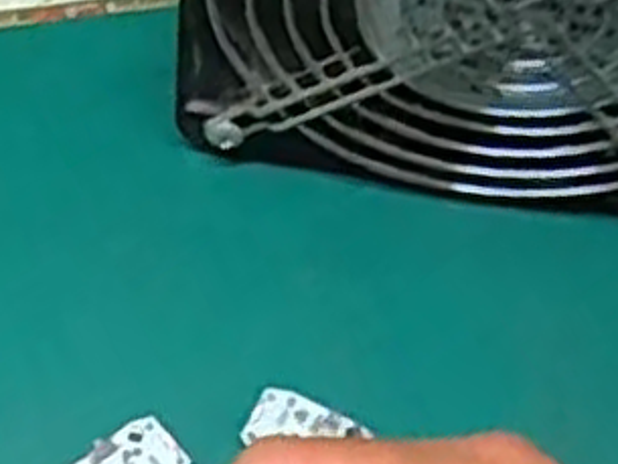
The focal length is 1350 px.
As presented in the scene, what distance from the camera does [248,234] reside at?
0.348m

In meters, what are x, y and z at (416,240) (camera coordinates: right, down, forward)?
(0.027, 0.002, 0.351)

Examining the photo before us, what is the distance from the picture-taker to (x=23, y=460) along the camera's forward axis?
1.001 feet

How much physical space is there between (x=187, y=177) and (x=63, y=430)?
7.8 centimetres

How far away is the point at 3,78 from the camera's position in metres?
0.361

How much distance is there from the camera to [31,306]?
0.327 metres

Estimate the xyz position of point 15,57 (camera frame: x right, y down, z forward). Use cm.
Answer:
(-8.1, -4.8, 36.7)

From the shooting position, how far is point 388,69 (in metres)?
0.316

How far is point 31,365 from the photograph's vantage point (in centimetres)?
32.0

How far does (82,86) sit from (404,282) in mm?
101

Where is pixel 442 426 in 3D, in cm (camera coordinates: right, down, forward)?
(3.1, 4.7, 33.1)

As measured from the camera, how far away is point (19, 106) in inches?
13.98

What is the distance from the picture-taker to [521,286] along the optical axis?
350 mm

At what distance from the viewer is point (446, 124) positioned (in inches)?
13.00
